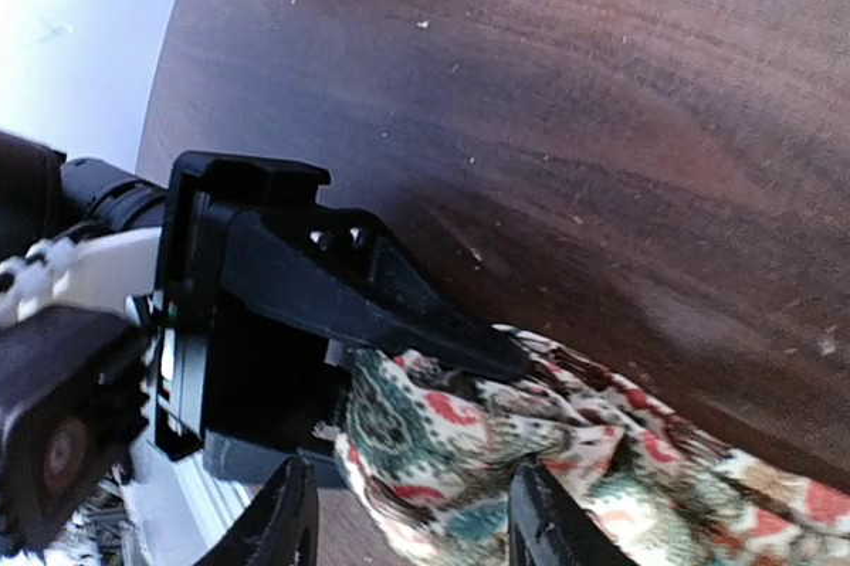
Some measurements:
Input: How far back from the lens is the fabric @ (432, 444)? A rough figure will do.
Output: 9 cm.
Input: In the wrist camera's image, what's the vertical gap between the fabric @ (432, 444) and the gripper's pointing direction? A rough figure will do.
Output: 1 cm up.
